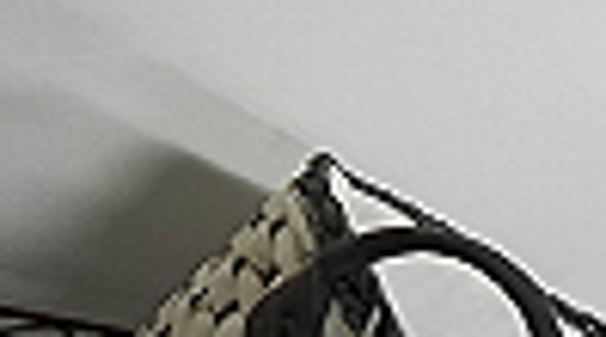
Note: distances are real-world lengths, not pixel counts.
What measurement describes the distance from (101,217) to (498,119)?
0.310m

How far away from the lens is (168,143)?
33.7 centimetres

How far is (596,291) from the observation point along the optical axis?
0.723 metres

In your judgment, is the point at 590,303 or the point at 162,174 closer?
the point at 162,174

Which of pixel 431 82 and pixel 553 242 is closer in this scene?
pixel 431 82

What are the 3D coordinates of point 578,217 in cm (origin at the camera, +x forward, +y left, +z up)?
(58.9, -30.3, -5.4)

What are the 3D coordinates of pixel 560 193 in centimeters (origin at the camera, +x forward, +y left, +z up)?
(54.7, -26.3, -2.5)

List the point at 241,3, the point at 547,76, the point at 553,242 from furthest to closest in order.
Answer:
the point at 553,242, the point at 547,76, the point at 241,3

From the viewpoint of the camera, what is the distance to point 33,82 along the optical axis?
0.285 meters

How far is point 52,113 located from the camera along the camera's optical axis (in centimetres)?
29.8

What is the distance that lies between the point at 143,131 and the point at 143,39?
0.057 m

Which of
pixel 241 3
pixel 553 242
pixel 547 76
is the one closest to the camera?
pixel 241 3

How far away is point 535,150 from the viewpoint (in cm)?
49.0

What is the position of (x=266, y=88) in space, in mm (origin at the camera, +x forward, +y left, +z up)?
(342, 22, 50)

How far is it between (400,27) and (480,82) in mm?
96

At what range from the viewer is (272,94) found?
34.6 centimetres

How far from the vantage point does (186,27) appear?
299 mm

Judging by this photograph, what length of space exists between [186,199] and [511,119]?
272 mm

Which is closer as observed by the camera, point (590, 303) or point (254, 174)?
point (254, 174)

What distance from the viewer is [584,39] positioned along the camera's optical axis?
432 mm

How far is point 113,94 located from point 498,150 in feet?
1.051

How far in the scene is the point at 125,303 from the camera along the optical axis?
15.68 inches

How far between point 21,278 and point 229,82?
0.583 ft
